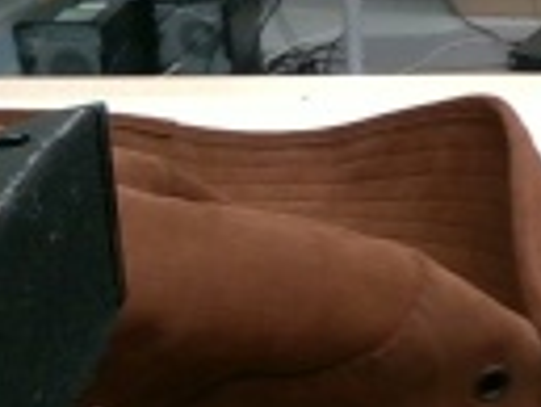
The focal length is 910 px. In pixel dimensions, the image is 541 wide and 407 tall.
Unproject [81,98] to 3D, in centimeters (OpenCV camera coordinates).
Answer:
(-10.4, -6.0, 52.3)

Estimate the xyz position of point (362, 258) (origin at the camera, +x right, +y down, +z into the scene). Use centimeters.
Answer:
(1.6, 0.9, 15.5)

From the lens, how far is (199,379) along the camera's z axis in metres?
0.147

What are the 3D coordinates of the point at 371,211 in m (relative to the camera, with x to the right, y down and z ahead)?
(0.037, 0.003, 0.326)

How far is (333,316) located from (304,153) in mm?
206

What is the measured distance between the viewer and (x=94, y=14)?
1.706m

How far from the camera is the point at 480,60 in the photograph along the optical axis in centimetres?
242.3

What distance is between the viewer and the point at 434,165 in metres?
0.305

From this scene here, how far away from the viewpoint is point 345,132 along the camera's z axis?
34.1 centimetres

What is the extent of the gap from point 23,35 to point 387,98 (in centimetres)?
133.2

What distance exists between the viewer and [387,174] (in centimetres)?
32.2

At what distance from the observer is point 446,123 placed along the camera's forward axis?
11.64 inches

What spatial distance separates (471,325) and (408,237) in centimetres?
14.5

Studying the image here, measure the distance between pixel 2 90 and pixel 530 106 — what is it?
31.6cm

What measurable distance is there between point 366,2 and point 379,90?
2.537 meters

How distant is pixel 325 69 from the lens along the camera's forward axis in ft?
7.330

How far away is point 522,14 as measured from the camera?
2.718 m
